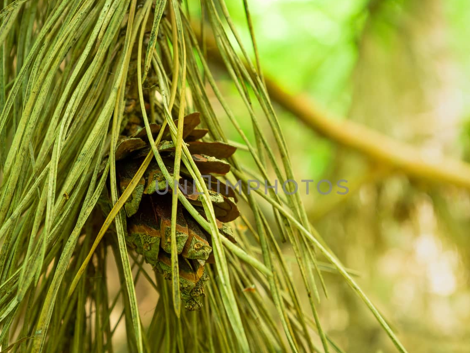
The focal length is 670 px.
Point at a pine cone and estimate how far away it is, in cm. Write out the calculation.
Position in the image: (160, 200)
Opposite edges: (158, 125), (188, 309)
Apparent size = sqrt((188 - 158)^2 + (309 - 125)^2) = 186 px
Real size: about 6.2 cm
Depth = focal length * real size / apparent size = 670 * 6.2 / 186 = 22.3 cm
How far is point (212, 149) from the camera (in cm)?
23.9
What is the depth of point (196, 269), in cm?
21.9
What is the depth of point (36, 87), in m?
0.218
